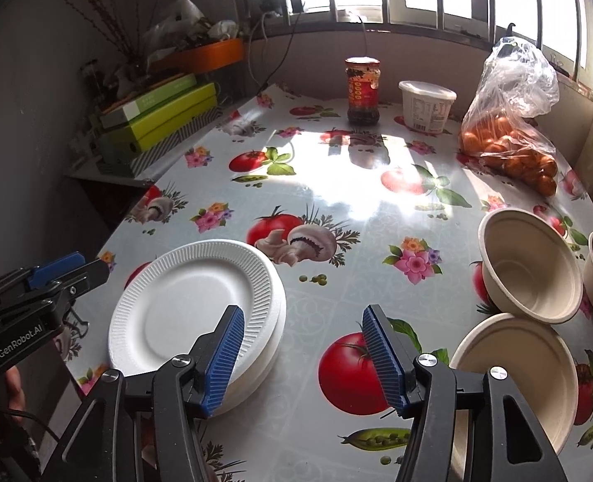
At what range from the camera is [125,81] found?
63.8 cm

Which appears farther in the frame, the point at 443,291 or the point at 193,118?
the point at 193,118

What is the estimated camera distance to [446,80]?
1.518ft

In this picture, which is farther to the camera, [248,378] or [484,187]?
[484,187]

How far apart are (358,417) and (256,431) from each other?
0.073m

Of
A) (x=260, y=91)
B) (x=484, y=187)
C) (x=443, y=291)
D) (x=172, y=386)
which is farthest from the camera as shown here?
(x=260, y=91)

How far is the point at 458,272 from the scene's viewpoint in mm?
211

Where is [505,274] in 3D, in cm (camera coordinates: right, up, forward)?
(21.4, -3.4, 19.4)

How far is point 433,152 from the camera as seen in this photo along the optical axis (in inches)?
14.52

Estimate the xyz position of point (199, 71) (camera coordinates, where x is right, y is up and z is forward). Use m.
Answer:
(-0.264, 0.457, 0.540)

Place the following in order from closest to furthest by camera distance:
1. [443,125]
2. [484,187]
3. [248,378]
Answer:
1. [248,378]
2. [484,187]
3. [443,125]

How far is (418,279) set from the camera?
21.4 cm

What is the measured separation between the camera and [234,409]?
15.7cm

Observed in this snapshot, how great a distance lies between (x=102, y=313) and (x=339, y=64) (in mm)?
737

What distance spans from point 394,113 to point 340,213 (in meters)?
0.385

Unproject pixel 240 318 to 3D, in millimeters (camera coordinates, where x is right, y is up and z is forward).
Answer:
(-27, -37, 115)

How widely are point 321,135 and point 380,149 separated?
0.116 m

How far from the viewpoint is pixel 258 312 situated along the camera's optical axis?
7.27 inches

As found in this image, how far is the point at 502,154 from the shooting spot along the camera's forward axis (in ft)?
0.964

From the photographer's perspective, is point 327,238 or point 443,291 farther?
point 327,238

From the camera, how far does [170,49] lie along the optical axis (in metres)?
0.517

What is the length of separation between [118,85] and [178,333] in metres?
0.975

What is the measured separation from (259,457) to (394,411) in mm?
102
